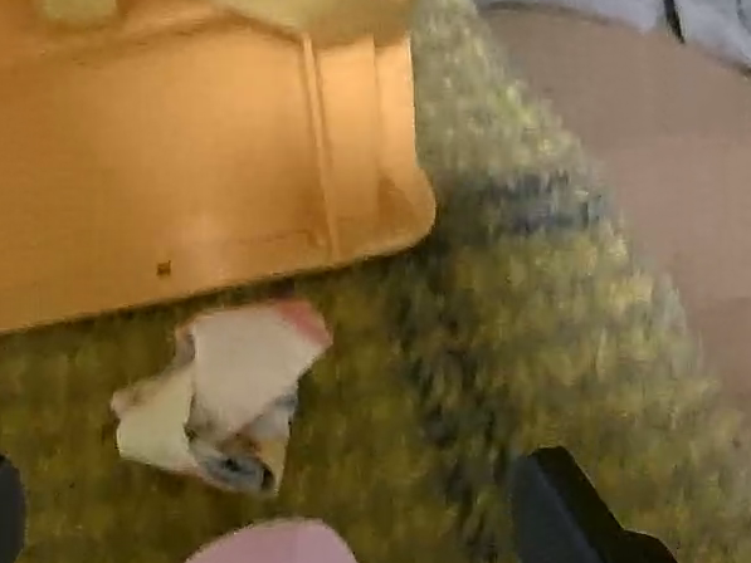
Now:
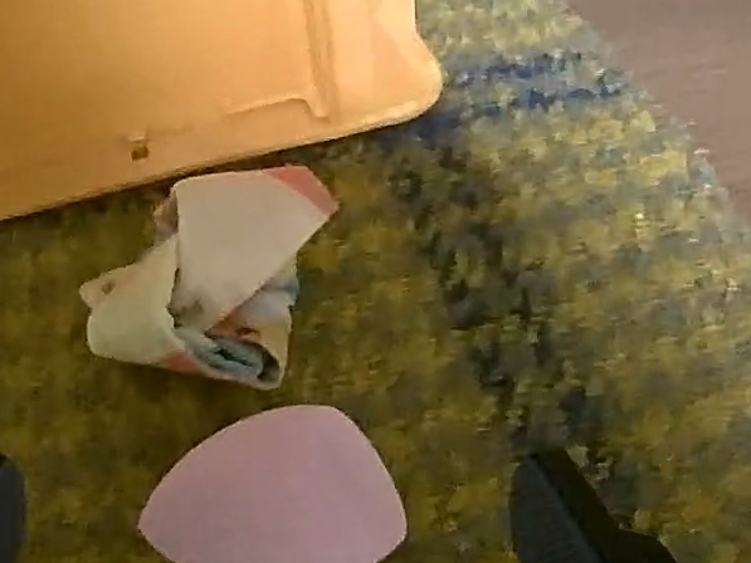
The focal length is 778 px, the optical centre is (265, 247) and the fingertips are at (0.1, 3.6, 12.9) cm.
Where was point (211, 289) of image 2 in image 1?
[222, 410]
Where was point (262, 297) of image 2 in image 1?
[267, 413]
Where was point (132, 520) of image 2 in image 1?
out of view
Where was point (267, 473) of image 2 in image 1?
out of view
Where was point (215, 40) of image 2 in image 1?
[231, 180]
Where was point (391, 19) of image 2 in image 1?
[391, 160]
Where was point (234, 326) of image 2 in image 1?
[241, 440]
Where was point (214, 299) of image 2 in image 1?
[224, 418]
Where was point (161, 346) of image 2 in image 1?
[177, 460]
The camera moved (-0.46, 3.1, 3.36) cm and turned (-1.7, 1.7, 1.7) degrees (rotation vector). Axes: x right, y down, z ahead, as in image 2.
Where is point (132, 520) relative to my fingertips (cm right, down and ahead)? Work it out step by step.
Same point in image 1: out of view, so can't triangulate
Depth ≈ 17.2 cm
Right of the camera ≈ -3.1 cm
Down from the camera ≈ 6.4 cm
From the fingertips = (right, down, depth) - fingertips = (-3.1, 6.4, 17.2) - (0.1, 3.6, 12.9) = (-3.2, 2.8, 4.3) cm
Is that point where the fingertips would close? no
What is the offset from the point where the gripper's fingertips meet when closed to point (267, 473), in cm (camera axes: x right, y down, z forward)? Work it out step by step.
Same point in image 1: out of view, so can't triangulate
Depth ≈ 14.2 cm
Right of the camera = (x - centre x) * depth / focal length = (267 - 265) * 14.2 / 778 = 0.0 cm
Down from the camera = (y - centre y) * depth / focal length = (473 - 247) * 14.2 / 778 = 4.1 cm
From the fingertips = (right, down, depth) - fingertips = (0.0, 4.1, 14.2) - (0.1, 3.6, 12.9) = (-0.1, 0.5, 1.3) cm
Is that point where the fingertips would close? maybe
